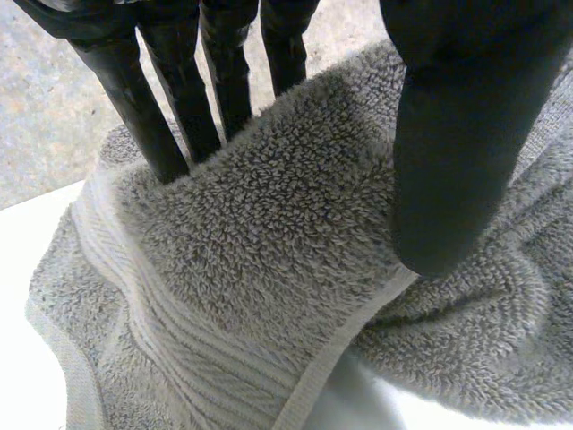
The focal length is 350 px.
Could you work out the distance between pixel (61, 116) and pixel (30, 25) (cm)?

The distance is about 13.0 cm.

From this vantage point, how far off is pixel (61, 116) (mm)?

I'd say 570 mm.

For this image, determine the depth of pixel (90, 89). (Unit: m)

I'd estimate 0.572 m.

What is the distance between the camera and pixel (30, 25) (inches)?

About 20.4 in from the camera.

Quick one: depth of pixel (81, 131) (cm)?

About 58.8 cm from the camera.

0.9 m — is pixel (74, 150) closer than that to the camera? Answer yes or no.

Yes

